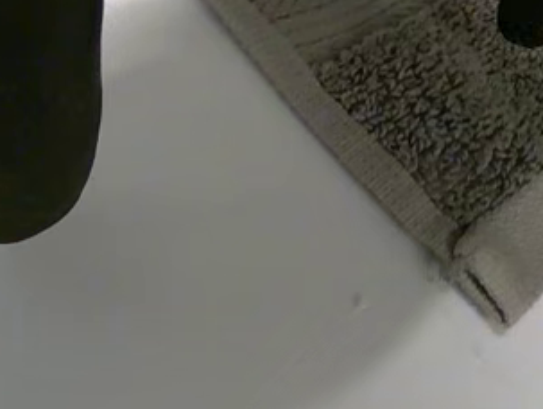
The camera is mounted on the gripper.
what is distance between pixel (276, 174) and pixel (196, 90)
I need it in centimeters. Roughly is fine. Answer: 2
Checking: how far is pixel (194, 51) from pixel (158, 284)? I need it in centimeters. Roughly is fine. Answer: 5
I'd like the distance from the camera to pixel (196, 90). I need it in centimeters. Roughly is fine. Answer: 14
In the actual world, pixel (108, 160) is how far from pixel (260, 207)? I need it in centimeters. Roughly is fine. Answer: 3
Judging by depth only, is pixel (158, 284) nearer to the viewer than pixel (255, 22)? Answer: Yes.
